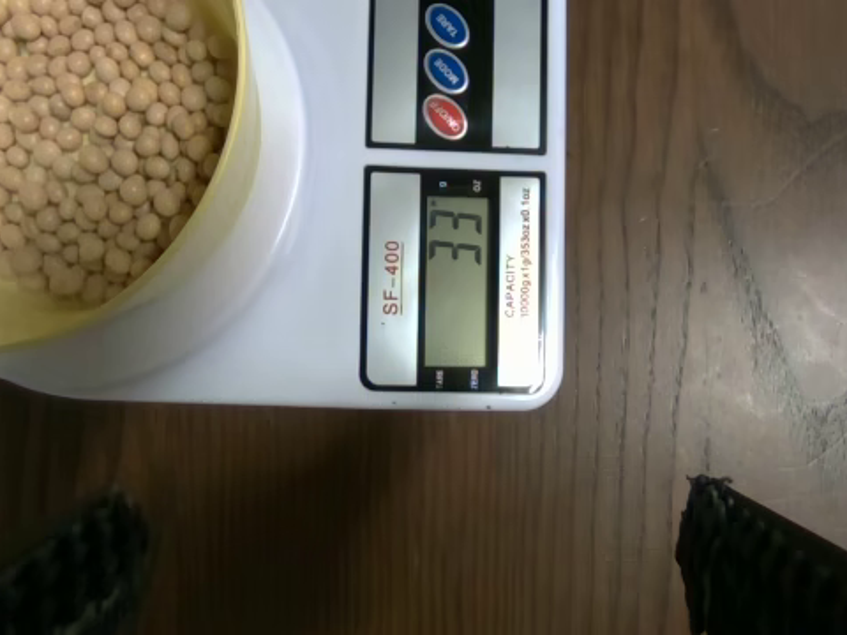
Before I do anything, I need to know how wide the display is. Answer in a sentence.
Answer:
I'd put it at 20 mm.
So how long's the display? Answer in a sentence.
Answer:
I'd put the display at 52 mm.
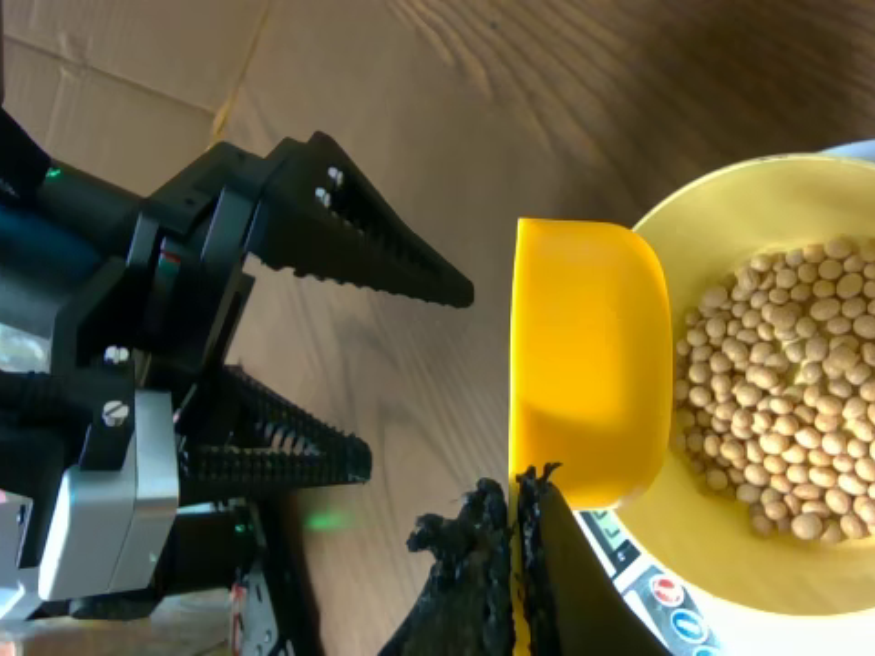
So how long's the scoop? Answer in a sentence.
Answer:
I'd put the scoop at 58 mm.
